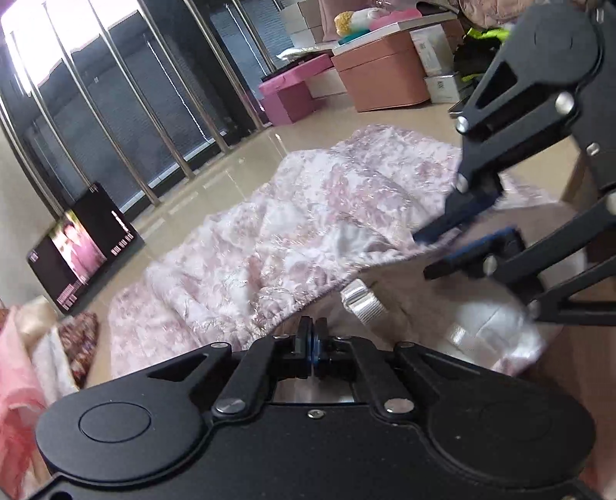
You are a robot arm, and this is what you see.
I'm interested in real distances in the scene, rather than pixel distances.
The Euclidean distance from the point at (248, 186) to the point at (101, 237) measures 42.1 centimeters.
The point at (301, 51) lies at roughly 65.0 centimeters from the camera.
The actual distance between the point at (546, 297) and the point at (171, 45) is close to 100.4 centimeters.
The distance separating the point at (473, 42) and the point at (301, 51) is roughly 50.5 centimeters.
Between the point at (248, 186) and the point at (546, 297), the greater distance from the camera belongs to the point at (248, 186).
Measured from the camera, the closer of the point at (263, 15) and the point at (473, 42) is the point at (473, 42).
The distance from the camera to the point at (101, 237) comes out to 55.5 centimeters.
